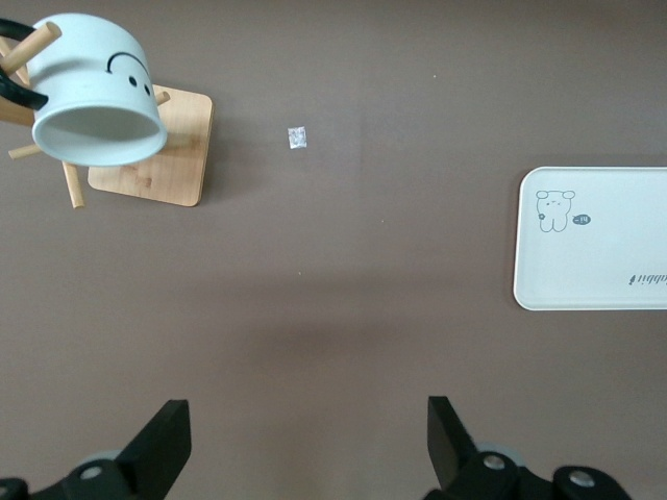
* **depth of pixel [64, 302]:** 62 cm.
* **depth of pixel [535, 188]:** 60 cm.
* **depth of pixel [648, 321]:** 64 cm.
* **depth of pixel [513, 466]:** 10 cm.
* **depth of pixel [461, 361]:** 64 cm.
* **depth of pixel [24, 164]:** 59 cm.
